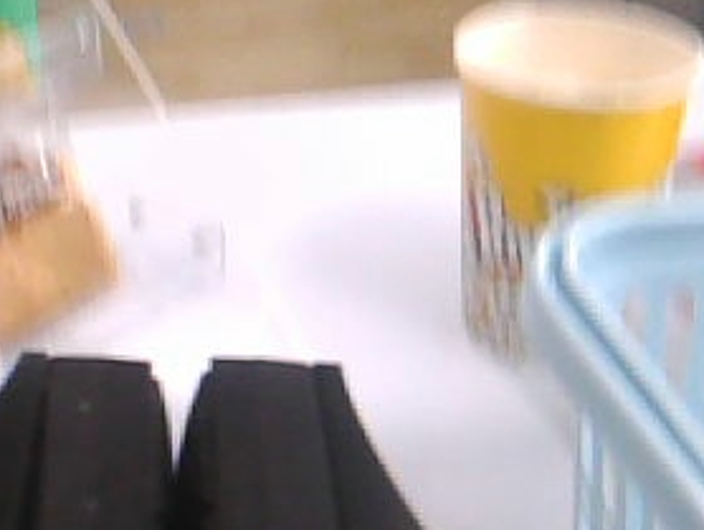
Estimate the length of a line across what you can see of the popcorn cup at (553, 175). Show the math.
Physical size ≈ 9.7 cm
Edge pixels: (463, 179), (666, 172)
Size in pixels = √((666 − 463)² + (179 − 172)²) = 203 px
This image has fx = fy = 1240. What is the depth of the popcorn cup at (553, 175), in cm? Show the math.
Depth = focal length × physical size / size in pixels = 1240 × 9.7 / 203 = 59.3 cm
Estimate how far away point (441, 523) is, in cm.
58.4
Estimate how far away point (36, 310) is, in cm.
52.7
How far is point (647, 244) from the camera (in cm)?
46.7
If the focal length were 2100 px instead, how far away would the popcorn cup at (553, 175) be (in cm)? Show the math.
Depth = focal length × physical size / size in pixels = 2100 × 9.7 / 203 = 100.3 cm
